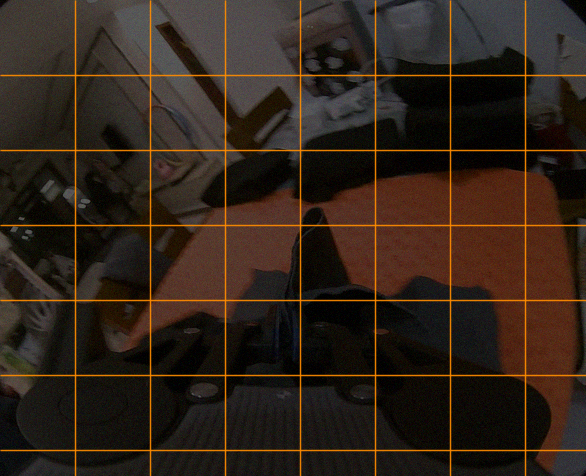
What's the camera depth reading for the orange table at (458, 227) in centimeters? 33.7 cm
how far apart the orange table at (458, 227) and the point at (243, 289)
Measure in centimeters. 36.8 cm
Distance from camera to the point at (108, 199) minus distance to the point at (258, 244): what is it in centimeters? 369.5 cm
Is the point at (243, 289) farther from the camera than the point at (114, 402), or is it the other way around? the point at (243, 289)
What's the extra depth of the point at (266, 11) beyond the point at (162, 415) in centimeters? 82.8 cm
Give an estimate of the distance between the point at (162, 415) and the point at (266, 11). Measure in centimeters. 135.1 cm
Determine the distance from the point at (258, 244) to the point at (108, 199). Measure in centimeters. 491.9 cm
